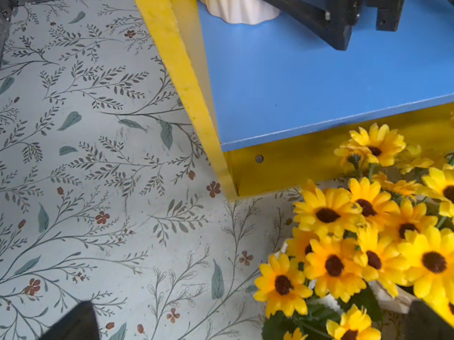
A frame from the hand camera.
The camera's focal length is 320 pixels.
In this wrist-cam shot, is the blue board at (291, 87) on the left or the right side of the fingers?
right

Tell me whether the jaws would still fall short of the white pot at (238, 9) once pushed 3 inches along their axis. (Y/N)
Y

Is the blue board beyond where the jaws end up after a 10 inches advance along their pointing direction? (Y/N)
N

